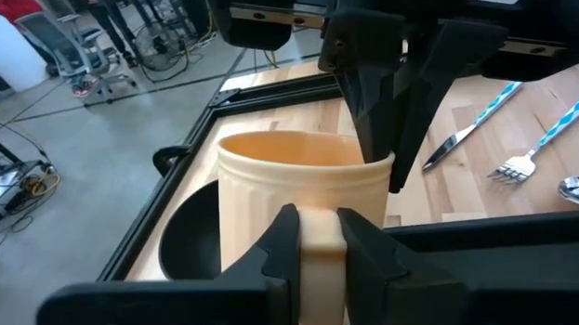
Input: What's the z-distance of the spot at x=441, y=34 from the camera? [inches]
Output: About 5.1in from the camera.
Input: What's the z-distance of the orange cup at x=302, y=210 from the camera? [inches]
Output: About 4.1in from the camera.
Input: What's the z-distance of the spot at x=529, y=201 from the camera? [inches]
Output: About 12.7in from the camera.
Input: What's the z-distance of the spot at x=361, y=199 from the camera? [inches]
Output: About 4.8in from the camera.
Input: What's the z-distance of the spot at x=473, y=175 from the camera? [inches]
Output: About 14.5in from the camera.
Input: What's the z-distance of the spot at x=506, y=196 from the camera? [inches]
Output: About 13.1in from the camera.
